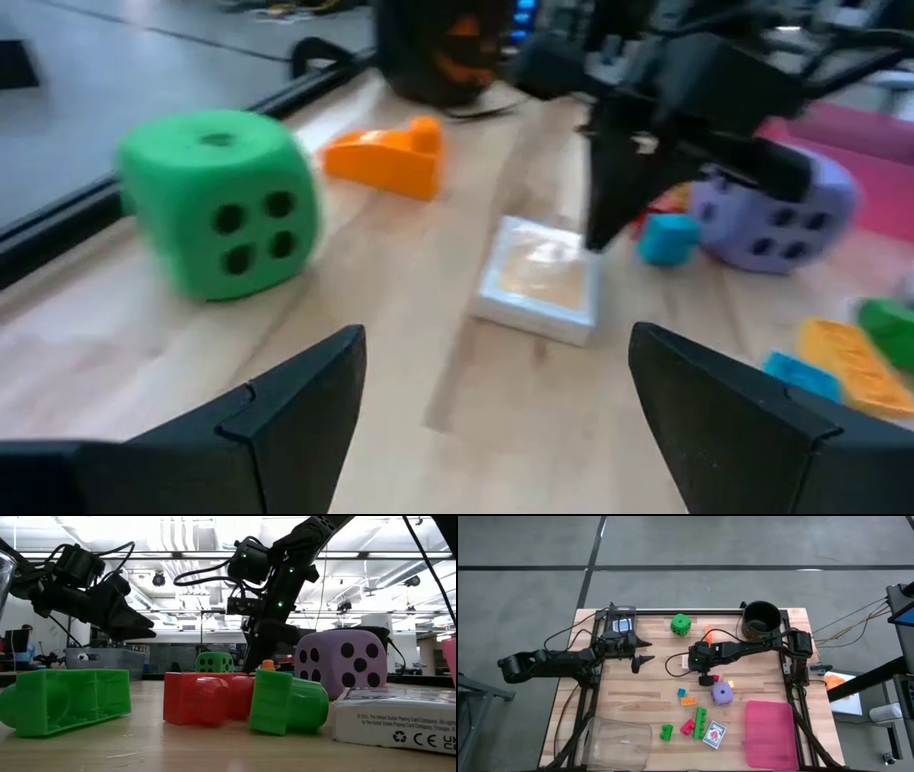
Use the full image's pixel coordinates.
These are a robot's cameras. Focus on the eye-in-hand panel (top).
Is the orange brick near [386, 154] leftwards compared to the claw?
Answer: yes
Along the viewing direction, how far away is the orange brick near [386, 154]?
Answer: 34.7 cm
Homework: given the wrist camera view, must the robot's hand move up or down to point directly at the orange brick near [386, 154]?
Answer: up
